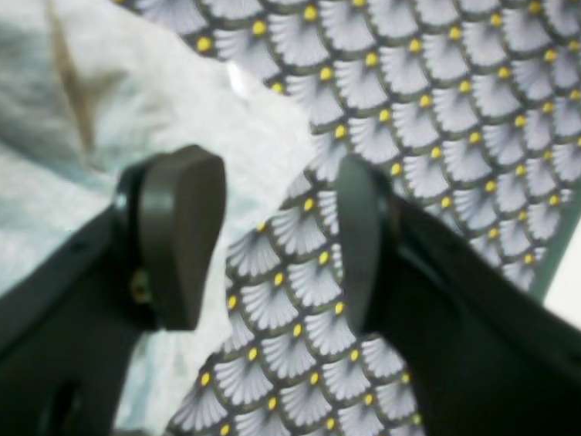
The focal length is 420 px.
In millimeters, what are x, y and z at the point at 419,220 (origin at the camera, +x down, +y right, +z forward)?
(0, 26, 88)

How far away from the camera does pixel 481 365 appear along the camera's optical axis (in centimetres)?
6.6

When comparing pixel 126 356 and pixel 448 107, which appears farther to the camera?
pixel 448 107

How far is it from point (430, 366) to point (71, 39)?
0.143 m

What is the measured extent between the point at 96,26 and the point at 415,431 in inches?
10.22

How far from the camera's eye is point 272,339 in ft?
0.691

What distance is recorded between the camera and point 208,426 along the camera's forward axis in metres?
0.202

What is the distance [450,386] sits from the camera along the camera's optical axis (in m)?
0.074

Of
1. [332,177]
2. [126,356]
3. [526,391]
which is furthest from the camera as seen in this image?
[332,177]

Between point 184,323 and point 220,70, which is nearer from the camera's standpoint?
point 184,323

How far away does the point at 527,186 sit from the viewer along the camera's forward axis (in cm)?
25.7

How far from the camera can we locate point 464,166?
23.7 cm

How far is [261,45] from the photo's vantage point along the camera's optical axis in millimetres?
184

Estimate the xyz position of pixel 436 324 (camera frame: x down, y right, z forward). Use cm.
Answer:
(1.9, 2.6, 7.6)

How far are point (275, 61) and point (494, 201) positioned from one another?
15.1cm

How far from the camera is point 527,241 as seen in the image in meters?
0.263

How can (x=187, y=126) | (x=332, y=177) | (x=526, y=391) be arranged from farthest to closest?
(x=332, y=177) → (x=187, y=126) → (x=526, y=391)

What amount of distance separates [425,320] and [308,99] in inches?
5.48

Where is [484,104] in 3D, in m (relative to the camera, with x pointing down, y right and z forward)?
(-0.062, 0.105, 0.236)

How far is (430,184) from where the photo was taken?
0.754 ft

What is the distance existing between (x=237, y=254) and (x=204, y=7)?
10.7cm

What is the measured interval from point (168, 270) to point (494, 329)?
0.057 meters

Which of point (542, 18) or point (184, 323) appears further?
point (542, 18)
